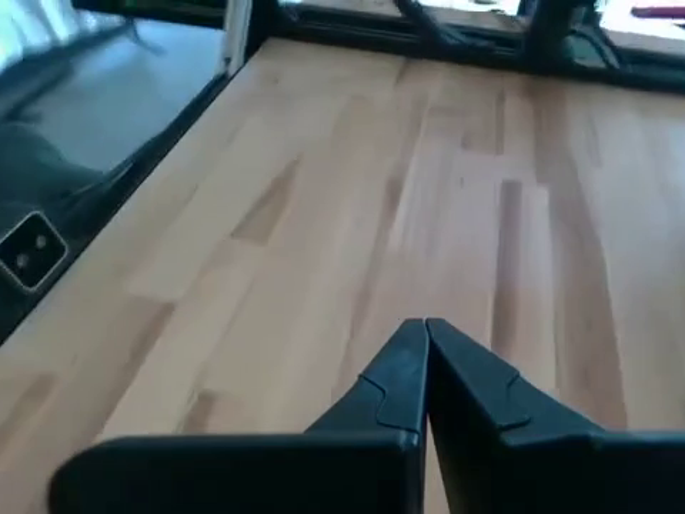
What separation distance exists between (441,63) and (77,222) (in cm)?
44.6

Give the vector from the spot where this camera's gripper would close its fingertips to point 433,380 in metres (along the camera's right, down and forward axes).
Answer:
(-0.004, 0.004, -0.022)

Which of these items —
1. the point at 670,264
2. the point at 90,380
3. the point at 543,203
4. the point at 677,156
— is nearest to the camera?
the point at 90,380

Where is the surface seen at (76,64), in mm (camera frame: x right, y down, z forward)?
(-309, -225, 570)

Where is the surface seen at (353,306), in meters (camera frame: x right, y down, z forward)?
(0.009, 0.035, 0.335)

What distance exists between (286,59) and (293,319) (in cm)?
38.8

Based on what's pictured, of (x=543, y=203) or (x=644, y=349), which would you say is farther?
(x=543, y=203)

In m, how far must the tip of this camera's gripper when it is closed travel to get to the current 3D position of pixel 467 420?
0.039

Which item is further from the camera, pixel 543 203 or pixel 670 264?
pixel 543 203

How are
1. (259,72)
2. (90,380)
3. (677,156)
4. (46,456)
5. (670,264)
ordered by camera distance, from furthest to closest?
(259,72)
(677,156)
(670,264)
(90,380)
(46,456)

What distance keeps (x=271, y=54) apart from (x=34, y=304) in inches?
15.85

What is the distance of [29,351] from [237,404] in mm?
143

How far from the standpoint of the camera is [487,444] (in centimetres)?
6.0

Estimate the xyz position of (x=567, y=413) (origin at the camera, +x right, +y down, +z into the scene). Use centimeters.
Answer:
(3.1, 2.2, 6.1)

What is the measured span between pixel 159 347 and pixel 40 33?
0.522 m

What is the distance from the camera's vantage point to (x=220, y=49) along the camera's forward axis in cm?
56.2

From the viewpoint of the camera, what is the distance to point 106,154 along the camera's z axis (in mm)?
452

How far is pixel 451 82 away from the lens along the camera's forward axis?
548 mm

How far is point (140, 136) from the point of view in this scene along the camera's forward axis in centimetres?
47.4

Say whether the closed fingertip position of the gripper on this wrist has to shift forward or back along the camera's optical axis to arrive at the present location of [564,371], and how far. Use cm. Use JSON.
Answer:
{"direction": "forward", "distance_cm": 18.8}

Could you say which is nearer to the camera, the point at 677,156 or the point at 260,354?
the point at 260,354

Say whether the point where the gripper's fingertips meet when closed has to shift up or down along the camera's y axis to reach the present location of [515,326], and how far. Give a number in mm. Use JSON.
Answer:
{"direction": "down", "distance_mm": 30}

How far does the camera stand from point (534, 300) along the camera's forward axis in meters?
0.334

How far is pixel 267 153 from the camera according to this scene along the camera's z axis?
456 mm

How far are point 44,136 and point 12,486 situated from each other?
1.101ft

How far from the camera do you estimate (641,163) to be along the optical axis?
0.441 m

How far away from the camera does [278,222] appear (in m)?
0.393
